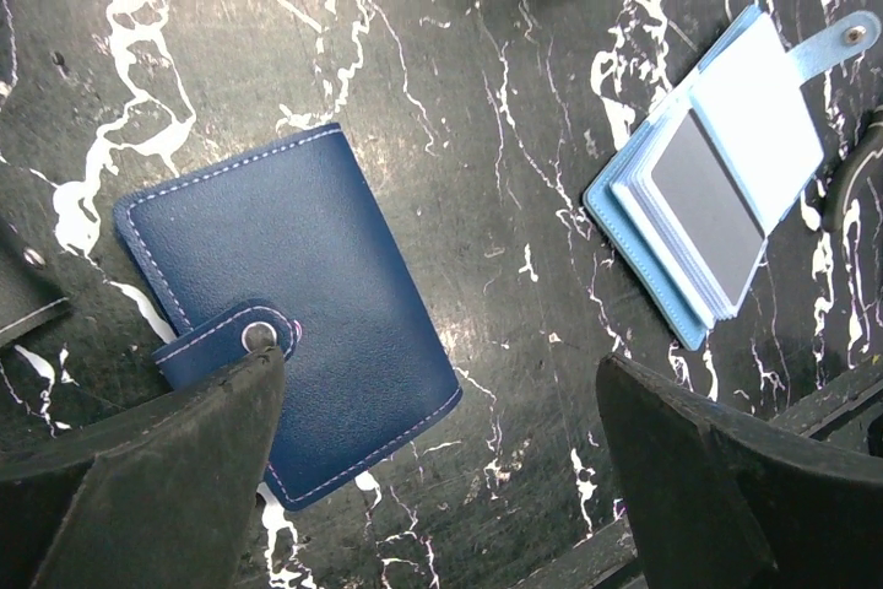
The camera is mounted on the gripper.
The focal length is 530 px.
If the left half of the photo were blacked out, could you still see the navy wallet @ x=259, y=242?
Answer: no
Which vertical rule-of-thirds line is the navy wallet farther from: left or right?
Answer: right
